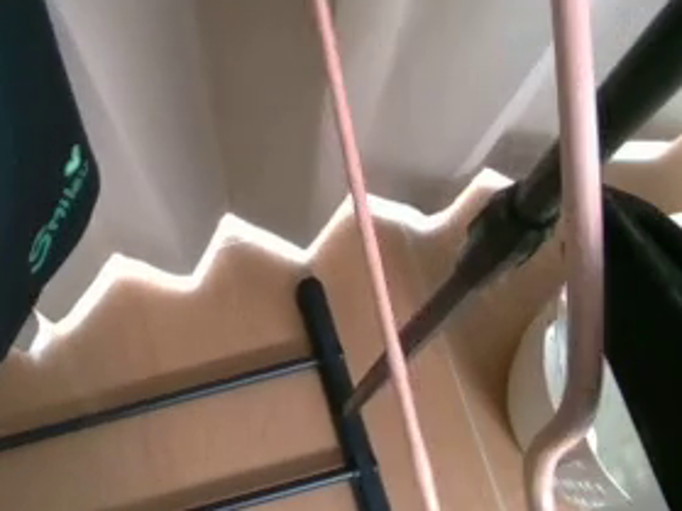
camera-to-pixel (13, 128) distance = 399 mm
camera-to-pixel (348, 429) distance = 1142 mm
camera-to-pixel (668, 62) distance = 251 mm
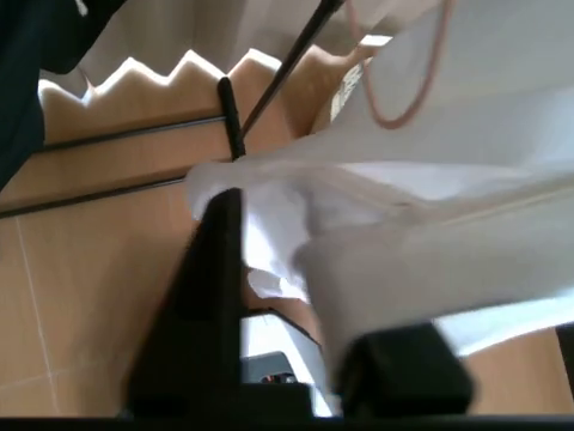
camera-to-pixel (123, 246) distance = 1090 mm
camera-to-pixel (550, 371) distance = 1433 mm
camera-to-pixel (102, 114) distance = 1102 mm
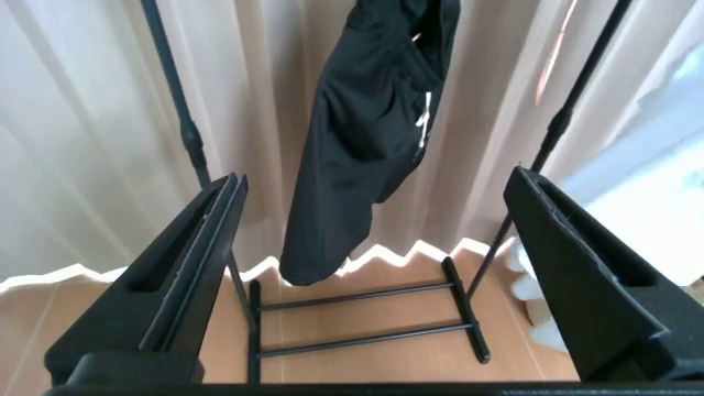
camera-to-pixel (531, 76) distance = 976 mm
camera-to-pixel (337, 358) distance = 1189 mm
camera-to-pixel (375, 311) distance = 1306 mm
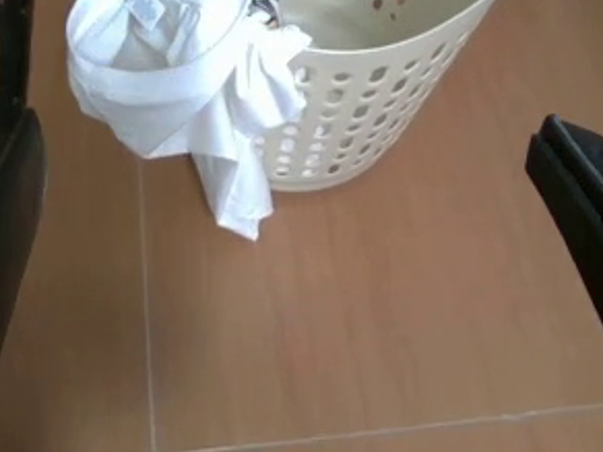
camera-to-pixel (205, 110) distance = 565 mm
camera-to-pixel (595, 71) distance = 1039 mm
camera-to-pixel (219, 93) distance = 551 mm
